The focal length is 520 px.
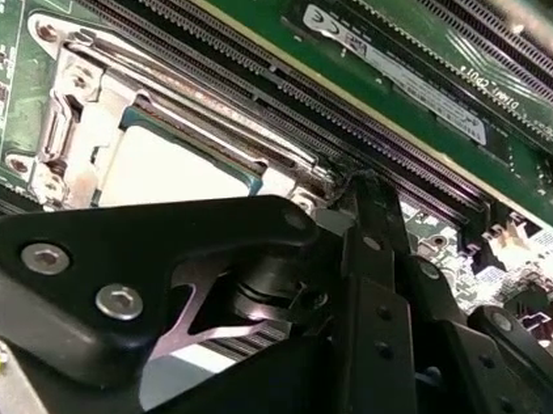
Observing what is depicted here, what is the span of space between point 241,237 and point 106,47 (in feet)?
0.24

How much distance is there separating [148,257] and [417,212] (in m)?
0.10

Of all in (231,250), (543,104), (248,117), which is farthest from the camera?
(248,117)

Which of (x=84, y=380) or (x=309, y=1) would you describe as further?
(x=309, y=1)

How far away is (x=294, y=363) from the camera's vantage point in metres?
0.08

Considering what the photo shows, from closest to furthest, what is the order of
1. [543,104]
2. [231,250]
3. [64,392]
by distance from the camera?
1. [64,392]
2. [231,250]
3. [543,104]

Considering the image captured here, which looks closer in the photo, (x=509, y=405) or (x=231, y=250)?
(x=509, y=405)

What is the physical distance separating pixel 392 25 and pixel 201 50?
47 millimetres

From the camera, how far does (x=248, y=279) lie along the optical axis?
0.11m

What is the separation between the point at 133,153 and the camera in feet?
0.52

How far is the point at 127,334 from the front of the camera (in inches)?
2.83

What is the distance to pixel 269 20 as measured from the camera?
0.10 meters

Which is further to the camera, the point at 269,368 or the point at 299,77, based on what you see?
the point at 299,77

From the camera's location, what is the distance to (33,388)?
7.1 cm

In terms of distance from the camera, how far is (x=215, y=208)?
0.349 ft

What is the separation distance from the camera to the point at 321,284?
0.11 metres

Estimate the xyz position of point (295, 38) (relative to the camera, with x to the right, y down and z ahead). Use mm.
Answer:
(4, -32, 100)

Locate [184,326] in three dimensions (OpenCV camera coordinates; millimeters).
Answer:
(-18, 23, 101)

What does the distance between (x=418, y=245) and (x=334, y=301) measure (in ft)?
0.26

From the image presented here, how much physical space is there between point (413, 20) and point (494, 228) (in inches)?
2.33

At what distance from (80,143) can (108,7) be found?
0.148ft

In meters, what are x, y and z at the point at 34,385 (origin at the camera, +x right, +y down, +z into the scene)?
(-0.032, 0.024, 0.072)

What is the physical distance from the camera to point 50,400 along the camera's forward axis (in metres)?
0.07
